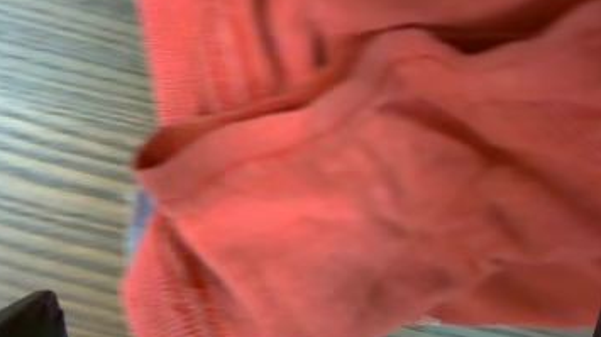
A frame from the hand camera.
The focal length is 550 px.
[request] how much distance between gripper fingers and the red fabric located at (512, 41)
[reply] The red fabric located at (512, 41) is 88 mm away.
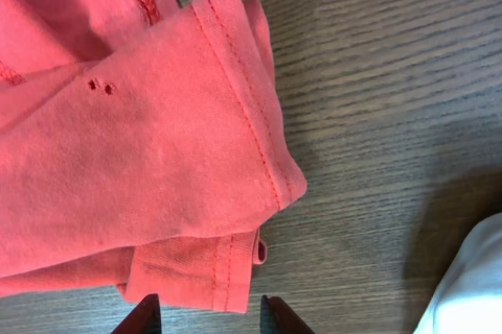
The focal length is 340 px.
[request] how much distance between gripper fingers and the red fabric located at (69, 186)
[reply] The red fabric located at (69, 186) is 76 mm away.
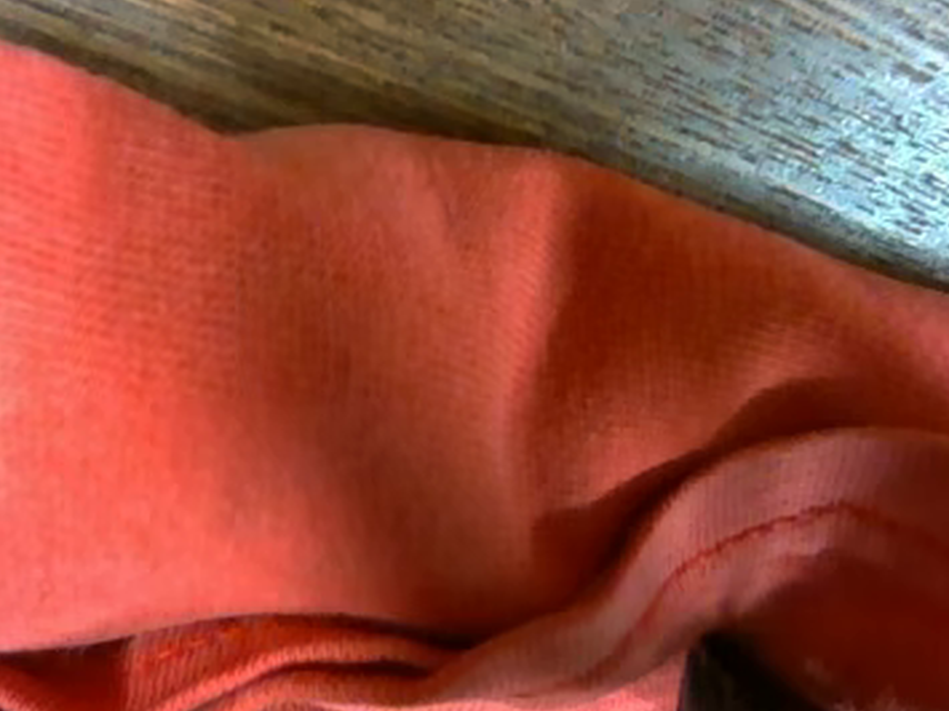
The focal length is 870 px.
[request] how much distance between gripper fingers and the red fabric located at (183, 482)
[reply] The red fabric located at (183, 482) is 41 mm away.
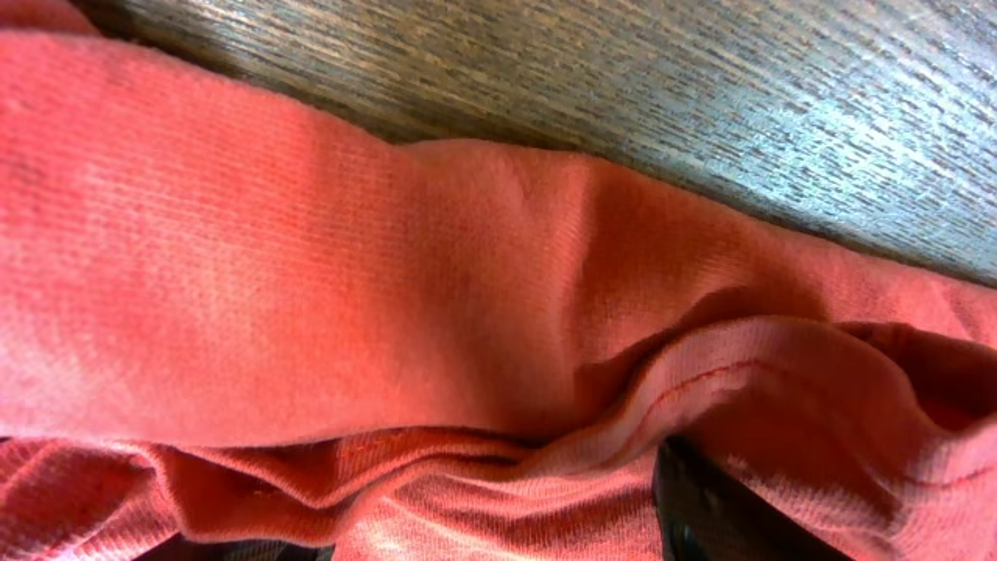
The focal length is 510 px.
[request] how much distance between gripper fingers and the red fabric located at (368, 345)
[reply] The red fabric located at (368, 345) is 43 mm away.
